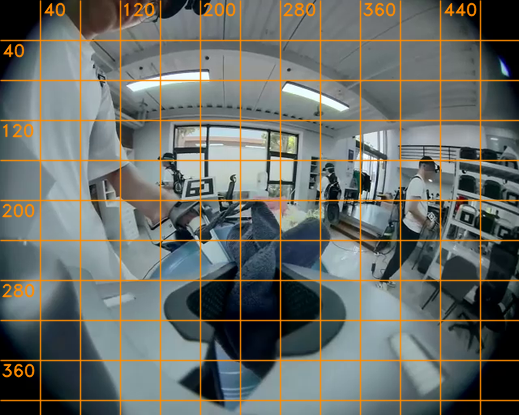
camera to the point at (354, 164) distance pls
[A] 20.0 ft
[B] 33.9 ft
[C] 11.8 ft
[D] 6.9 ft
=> [C] 11.8 ft
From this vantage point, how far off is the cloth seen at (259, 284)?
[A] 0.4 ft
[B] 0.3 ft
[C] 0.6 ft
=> [B] 0.3 ft
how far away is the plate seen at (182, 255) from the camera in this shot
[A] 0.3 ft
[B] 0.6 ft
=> [B] 0.6 ft
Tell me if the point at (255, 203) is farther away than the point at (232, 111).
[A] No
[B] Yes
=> [A] No
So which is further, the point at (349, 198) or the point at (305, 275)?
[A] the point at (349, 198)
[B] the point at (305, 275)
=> [A] the point at (349, 198)
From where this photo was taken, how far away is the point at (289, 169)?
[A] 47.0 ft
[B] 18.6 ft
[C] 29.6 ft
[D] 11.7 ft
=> [D] 11.7 ft
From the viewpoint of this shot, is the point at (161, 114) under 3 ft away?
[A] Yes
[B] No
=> [B] No
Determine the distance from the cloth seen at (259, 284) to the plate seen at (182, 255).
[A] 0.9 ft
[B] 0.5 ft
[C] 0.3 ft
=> [B] 0.5 ft
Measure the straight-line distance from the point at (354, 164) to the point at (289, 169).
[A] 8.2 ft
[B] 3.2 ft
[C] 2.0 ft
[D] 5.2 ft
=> [A] 8.2 ft
